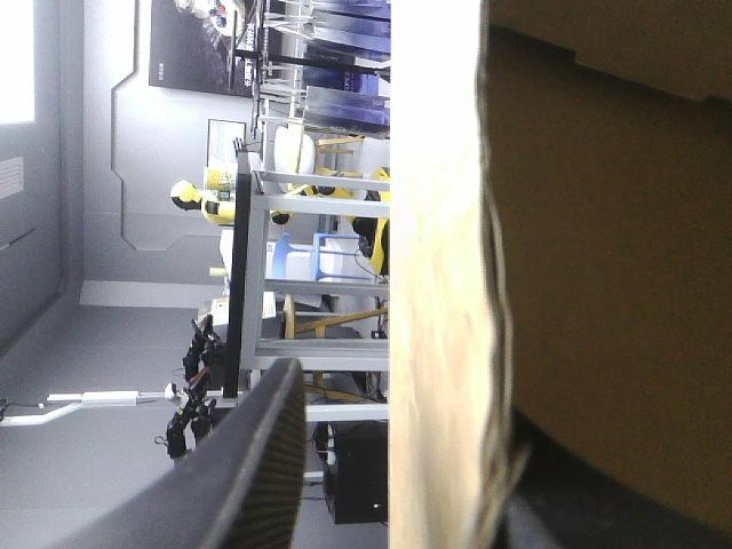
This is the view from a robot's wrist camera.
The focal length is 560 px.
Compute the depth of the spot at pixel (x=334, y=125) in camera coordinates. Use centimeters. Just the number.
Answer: 228.0
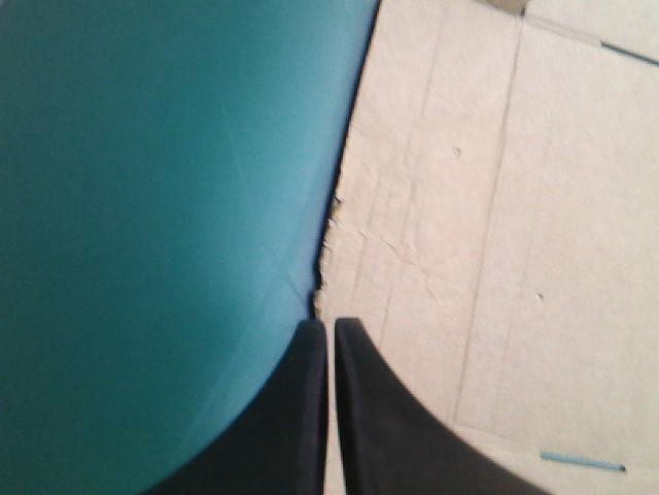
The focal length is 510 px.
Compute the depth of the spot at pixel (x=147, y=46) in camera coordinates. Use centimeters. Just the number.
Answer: 29.7
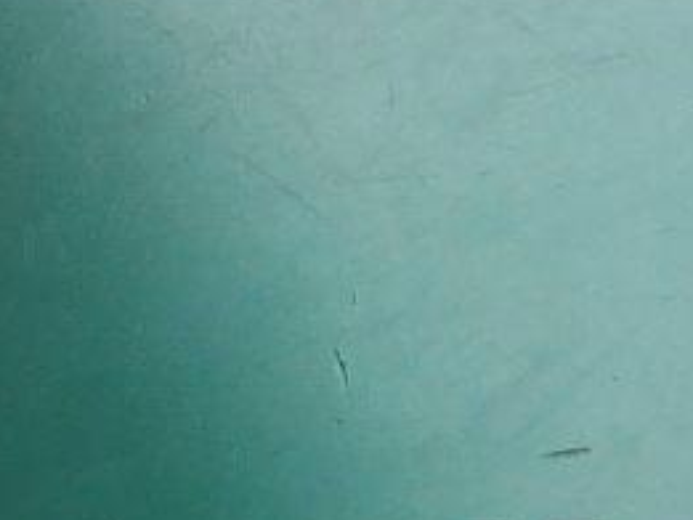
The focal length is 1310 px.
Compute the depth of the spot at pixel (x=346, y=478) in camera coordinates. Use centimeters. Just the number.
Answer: 26.2
